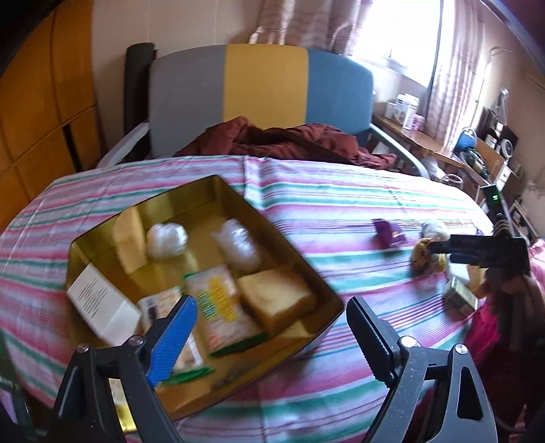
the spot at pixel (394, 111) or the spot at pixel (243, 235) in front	the spot at pixel (243, 235)
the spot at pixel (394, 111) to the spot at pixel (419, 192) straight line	38.7 inches
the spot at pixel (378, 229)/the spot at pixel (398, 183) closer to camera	the spot at pixel (378, 229)
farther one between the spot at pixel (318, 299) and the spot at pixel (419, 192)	the spot at pixel (419, 192)
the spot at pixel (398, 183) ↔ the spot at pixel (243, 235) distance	18.8 inches
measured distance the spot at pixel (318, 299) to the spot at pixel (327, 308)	0.6 inches
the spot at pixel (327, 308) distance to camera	8.1 inches
